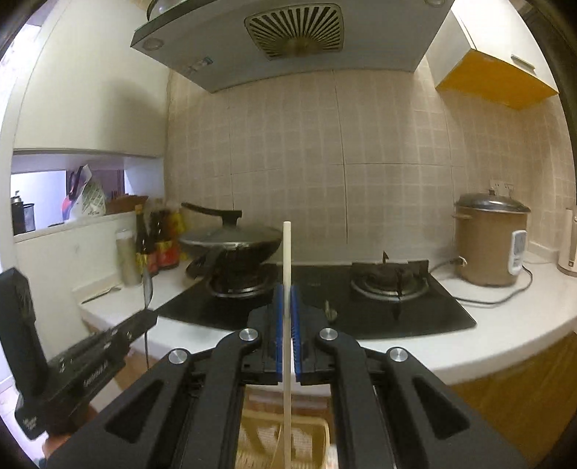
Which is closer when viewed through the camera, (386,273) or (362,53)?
(386,273)

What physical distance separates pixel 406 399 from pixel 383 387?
17mm

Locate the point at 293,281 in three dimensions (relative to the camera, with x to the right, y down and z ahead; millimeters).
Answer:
(16, 138, 651)

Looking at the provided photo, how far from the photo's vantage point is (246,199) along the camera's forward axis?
90.1 centimetres

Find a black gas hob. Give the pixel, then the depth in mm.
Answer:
(446, 313), 374 mm

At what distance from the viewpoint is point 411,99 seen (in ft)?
2.216

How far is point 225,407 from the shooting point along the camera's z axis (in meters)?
0.046

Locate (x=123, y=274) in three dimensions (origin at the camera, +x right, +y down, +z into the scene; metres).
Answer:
(-0.576, 0.139, 0.624)

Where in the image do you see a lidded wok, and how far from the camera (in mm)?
(229, 236), 529 mm

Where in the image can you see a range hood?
[288,38]

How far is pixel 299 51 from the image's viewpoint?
0.568 m

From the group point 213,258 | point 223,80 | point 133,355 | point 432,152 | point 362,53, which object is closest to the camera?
point 213,258

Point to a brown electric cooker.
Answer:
(486, 243)

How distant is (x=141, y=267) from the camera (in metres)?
0.680

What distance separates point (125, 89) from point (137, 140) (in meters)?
0.251

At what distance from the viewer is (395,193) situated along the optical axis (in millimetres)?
767

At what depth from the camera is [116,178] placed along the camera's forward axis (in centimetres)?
103.7

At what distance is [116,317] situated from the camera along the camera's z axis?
0.426 meters

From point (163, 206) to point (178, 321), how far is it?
573 mm

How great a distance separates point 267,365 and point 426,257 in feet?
2.958

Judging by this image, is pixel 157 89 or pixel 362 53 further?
pixel 157 89

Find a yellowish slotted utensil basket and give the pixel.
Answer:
[317,430]

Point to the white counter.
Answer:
[508,339]
